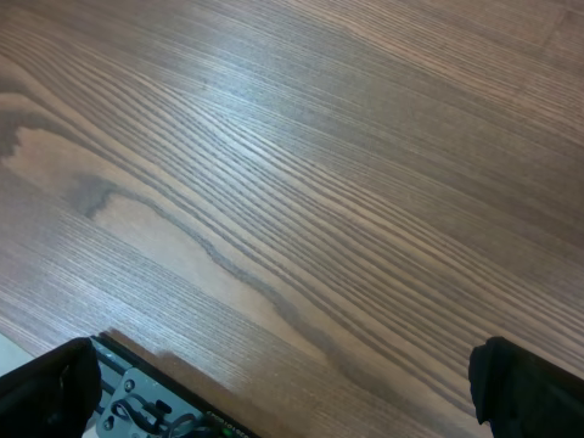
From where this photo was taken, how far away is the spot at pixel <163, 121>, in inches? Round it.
Roughly 15 in.
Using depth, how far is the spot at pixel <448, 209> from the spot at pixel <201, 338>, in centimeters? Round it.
Roughly 25 cm.
